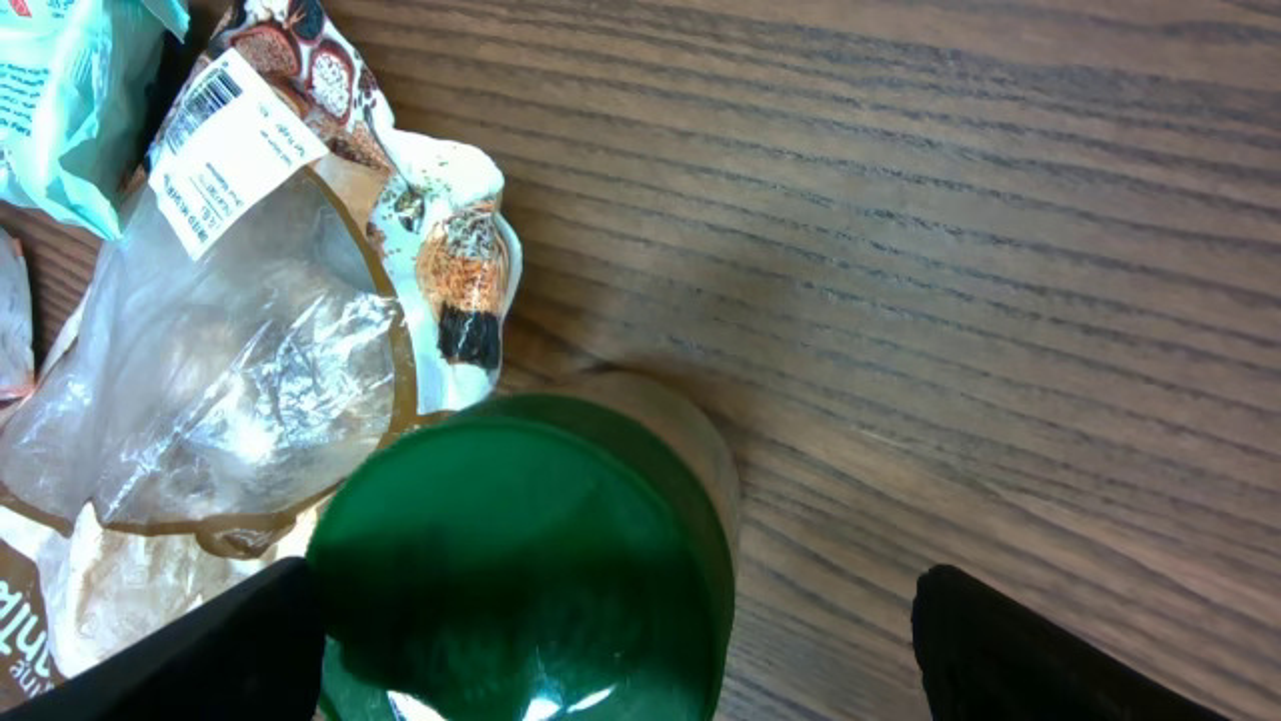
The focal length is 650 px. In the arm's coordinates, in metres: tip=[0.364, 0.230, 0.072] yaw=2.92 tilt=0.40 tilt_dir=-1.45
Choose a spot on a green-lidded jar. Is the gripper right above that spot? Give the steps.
Green-lidded jar: at (527, 537)
Going straight down, the gripper lands at: (633, 596)
Gap right in the picture ≈ -0.013 m
Gap up in the picture ≈ 0.011 m
Picture right, in the arm's axes = (cos(yaw), sin(yaw)) = (cos(2.92), sin(2.92)) = (-0.976, 0.220)
Picture up, in the arm's axes = (-sin(yaw), cos(yaw)) = (-0.220, -0.976)
Move = gap right × picture right + gap up × picture up = -0.013 × (-0.976, 0.220) + 0.011 × (-0.220, -0.976) = (0.010, -0.014) m
Target = tip + move = (0.364, 0.230) + (0.010, -0.014) = (0.374, 0.216) m
Distance to move = √(0.010² + (-0.014)²) = 0.017 m
Lined up (within 0.02 m)? 0.017 < 0.02, so yes
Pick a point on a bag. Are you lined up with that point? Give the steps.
Bag: at (295, 309)
Going straight down, the gripper lands at: (633, 596)
Gap right in the picture ≈ -0.085 m
Gap up in the picture ≈ 0.042 m
Picture right, in the arm's axes = (cos(yaw), sin(yaw)) = (cos(2.92), sin(2.92)) = (-0.976, 0.220)
Picture up, in the arm's axes = (-sin(yaw), cos(yaw)) = (-0.220, -0.976)
Move = gap right × picture right + gap up × picture up = -0.085 × (-0.976, 0.220) + 0.042 × (-0.220, -0.976) = (0.074, -0.060) m
Target = tip + move = (0.364, 0.230) + (0.074, -0.060) = (0.438, 0.170) m
Distance to move = √(0.074² + (-0.060)²) = 0.095 m
Lined up (within 0.02 m)? 0.095 ≥ 0.02, so no
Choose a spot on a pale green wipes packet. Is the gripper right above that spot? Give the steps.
Pale green wipes packet: at (83, 47)
Going straight down, the gripper lands at: (633, 596)
Gap right in the picture ≈ -0.144 m
Gap up in the picture ≈ 0.107 m
Picture right, in the arm's axes = (cos(yaw), sin(yaw)) = (cos(2.92), sin(2.92)) = (-0.976, 0.220)
Picture up, in the arm's axes = (-sin(yaw), cos(yaw)) = (-0.220, -0.976)
Move = gap right × picture right + gap up × picture up = -0.144 × (-0.976, 0.220) + 0.107 × (-0.220, -0.976) = (0.117, -0.136) m
Target = tip + move = (0.364, 0.230) + (0.117, -0.136) = (0.481, 0.094) m
Distance to move = √(0.117² + (-0.136)²) = 0.179 m
Lined up (within 0.02 m)? 0.179 ≥ 0.02, so no
